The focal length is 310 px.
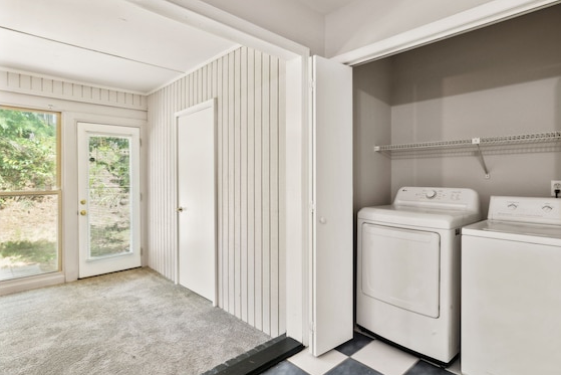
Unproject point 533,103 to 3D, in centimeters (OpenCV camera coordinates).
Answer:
(187, -62, 222)

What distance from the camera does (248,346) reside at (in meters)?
2.44

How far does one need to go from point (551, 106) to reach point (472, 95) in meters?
0.54

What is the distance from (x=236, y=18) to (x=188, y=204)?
236 cm

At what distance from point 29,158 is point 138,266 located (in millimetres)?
1958

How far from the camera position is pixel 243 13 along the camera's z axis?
1.81m

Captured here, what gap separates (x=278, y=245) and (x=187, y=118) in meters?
2.03

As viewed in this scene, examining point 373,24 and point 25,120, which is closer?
point 373,24

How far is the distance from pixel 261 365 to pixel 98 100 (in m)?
3.89

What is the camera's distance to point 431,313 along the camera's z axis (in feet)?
6.62

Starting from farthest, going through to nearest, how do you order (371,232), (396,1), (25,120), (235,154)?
1. (25,120)
2. (235,154)
3. (371,232)
4. (396,1)

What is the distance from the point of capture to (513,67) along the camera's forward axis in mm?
2309

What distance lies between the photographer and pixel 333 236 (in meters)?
2.23

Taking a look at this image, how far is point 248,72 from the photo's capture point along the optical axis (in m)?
2.73

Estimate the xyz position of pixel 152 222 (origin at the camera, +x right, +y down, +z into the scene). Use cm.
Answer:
(-186, 51, 451)

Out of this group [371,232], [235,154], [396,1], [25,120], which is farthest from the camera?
[25,120]

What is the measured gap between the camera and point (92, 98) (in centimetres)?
408

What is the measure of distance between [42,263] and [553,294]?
4.90m

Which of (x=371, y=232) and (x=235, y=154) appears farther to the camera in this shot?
(x=235, y=154)

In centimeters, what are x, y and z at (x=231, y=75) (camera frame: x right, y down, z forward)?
(-47, -107, 294)

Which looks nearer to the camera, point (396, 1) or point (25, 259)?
point (396, 1)

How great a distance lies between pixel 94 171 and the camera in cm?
416

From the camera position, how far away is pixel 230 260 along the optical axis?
3018mm
